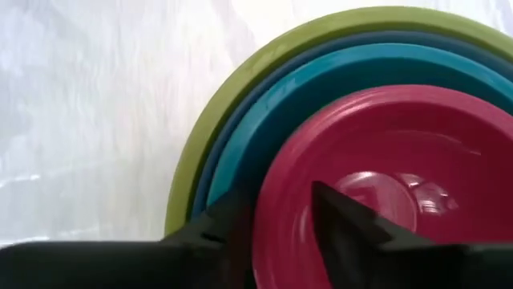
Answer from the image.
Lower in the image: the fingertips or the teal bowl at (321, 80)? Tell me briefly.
In the image, the fingertips appear lower than the teal bowl at (321, 80).

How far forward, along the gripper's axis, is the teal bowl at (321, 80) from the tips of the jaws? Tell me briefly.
1.0 cm more.

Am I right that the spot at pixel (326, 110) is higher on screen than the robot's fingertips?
Yes.

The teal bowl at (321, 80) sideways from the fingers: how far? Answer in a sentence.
It comes to 1.5 cm right.

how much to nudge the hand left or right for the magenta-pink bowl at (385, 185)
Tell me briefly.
From here, 5.0 cm right.

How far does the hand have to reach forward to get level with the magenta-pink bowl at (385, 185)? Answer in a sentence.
The magenta-pink bowl at (385, 185) is 1.2 cm ahead.

